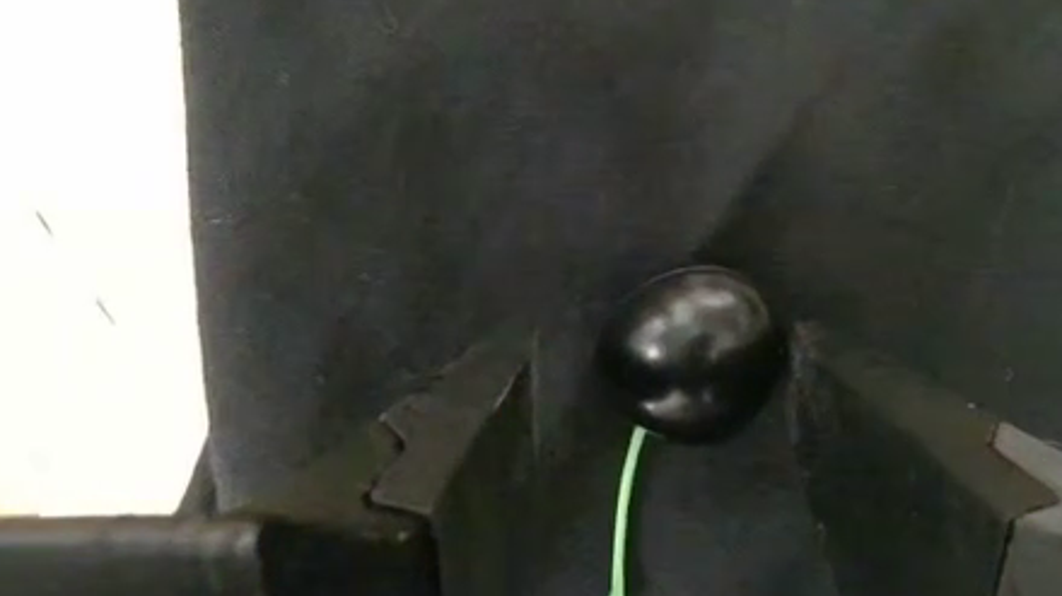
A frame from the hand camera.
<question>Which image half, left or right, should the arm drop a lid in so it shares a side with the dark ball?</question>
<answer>right</answer>
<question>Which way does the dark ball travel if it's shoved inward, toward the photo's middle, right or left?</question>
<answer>left</answer>
